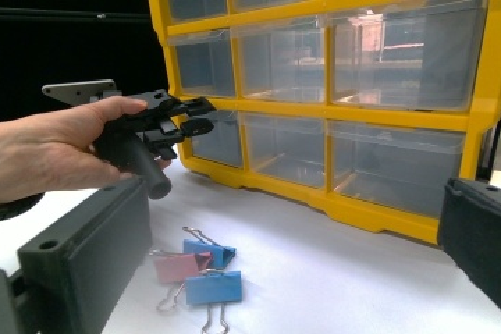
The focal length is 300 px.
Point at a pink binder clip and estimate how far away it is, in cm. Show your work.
Location: (176, 266)
Endpoints: (156, 267), (205, 267)
Size in the image = 205 - 156 = 49 px
True size ≈ 4.1 cm
Depth = focal length · true size / size in the image = 300 · 4.1 / 49 = 25.1 cm
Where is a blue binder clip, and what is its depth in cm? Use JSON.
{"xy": [223, 253], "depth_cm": 26.2}
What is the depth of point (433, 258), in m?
0.253
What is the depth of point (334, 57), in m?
0.275
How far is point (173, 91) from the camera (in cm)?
43.7
